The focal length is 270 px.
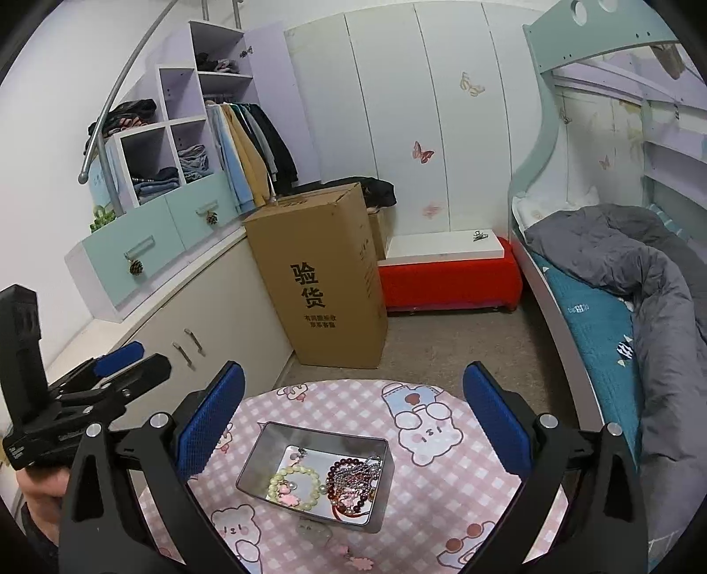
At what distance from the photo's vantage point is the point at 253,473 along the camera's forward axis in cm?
23.5

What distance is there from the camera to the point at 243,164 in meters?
1.094

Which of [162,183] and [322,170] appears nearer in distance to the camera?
[162,183]

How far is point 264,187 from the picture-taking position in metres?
1.207

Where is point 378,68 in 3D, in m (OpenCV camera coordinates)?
(0.139, -1.196, 1.131)

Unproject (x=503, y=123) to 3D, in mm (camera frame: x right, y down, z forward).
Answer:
(823, -900, 1125)

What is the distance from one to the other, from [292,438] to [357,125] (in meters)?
1.530

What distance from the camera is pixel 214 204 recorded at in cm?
102.4

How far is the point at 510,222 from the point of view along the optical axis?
1.394m

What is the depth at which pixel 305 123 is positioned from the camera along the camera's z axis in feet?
4.378

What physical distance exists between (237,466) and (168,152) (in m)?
1.089

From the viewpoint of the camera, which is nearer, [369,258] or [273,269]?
[273,269]

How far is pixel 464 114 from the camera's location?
3.831 ft

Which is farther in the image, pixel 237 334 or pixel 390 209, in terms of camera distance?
pixel 390 209

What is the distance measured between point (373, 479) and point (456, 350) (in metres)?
1.152

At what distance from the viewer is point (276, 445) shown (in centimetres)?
28.6

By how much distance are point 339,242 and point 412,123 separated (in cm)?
86.8

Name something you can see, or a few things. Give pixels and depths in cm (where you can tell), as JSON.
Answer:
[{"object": "pale green bead bracelet", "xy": [294, 475]}, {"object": "dark red bead bracelet", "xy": [343, 466]}, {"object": "shiny metal tin", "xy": [261, 455], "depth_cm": 25.5}, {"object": "pink checked cloth", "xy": [446, 481], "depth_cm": 22.9}, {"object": "tall cardboard box", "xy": [323, 274], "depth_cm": 108.7}, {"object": "pale pendant", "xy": [314, 532]}]
